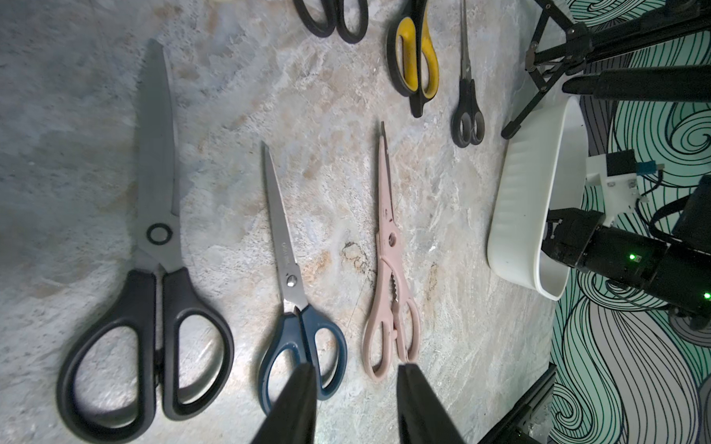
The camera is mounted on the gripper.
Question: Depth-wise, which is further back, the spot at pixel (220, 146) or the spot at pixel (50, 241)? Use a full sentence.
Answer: From the camera's viewpoint, the farther of the spot at pixel (220, 146) and the spot at pixel (50, 241) is the spot at pixel (220, 146).

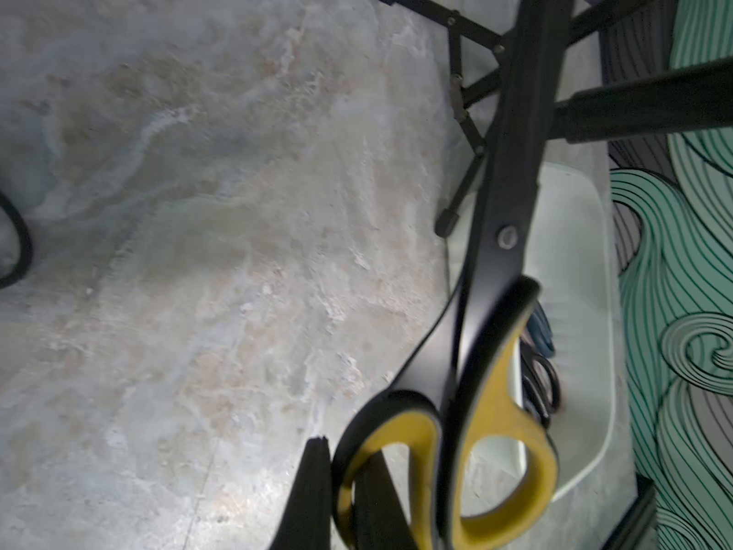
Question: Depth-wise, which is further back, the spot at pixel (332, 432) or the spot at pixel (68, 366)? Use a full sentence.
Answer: From the camera's viewpoint, the farther of the spot at pixel (332, 432) and the spot at pixel (68, 366) is the spot at pixel (332, 432).

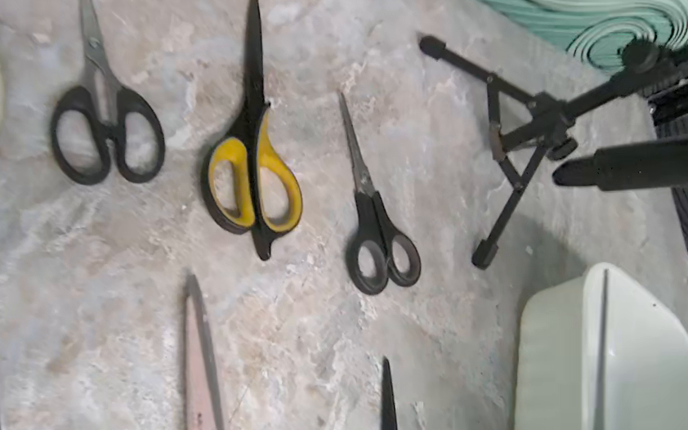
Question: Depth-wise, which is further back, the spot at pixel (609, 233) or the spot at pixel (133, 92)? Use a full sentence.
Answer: From the camera's viewpoint, the farther of the spot at pixel (609, 233) and the spot at pixel (133, 92) is the spot at pixel (609, 233).

